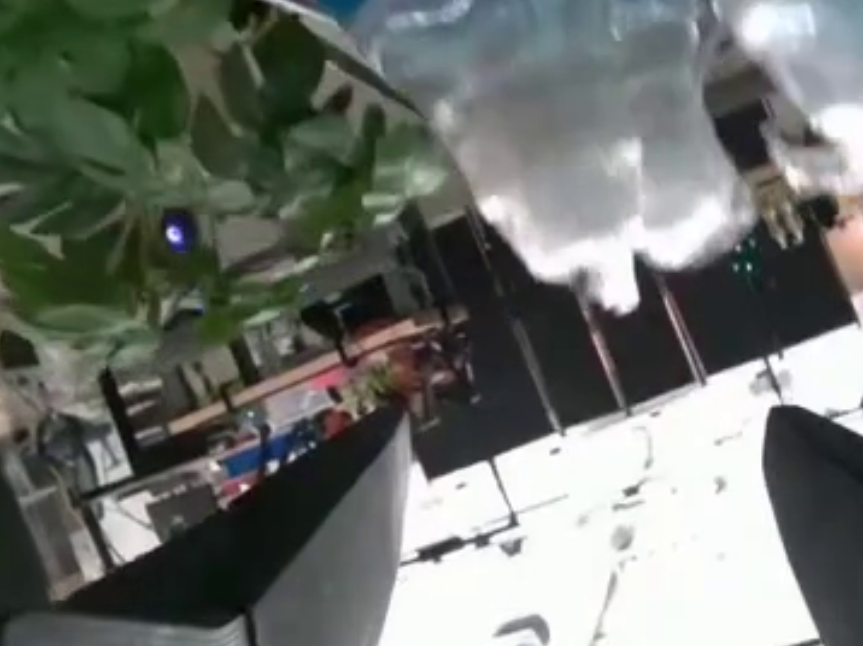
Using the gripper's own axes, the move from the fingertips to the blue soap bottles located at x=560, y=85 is 0.6 cm to the left, 4.4 cm up and 2.9 cm forward.
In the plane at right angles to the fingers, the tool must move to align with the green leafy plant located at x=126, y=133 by 11.2 cm to the left and 2.6 cm up.
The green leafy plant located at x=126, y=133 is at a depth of 19.6 cm.
